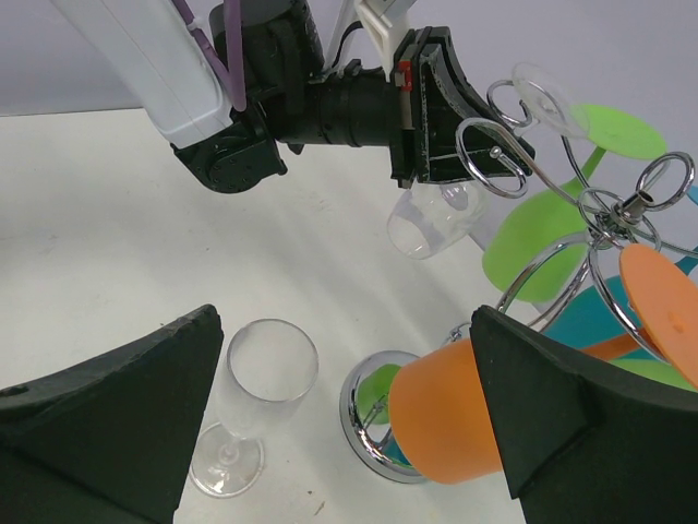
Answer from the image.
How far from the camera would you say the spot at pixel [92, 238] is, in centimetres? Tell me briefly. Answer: Roughly 48.9 centimeters from the viewpoint.
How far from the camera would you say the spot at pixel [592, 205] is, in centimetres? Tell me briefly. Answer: Roughly 26.7 centimeters from the viewpoint.
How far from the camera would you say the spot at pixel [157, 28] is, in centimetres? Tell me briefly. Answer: Roughly 24.7 centimeters from the viewpoint.
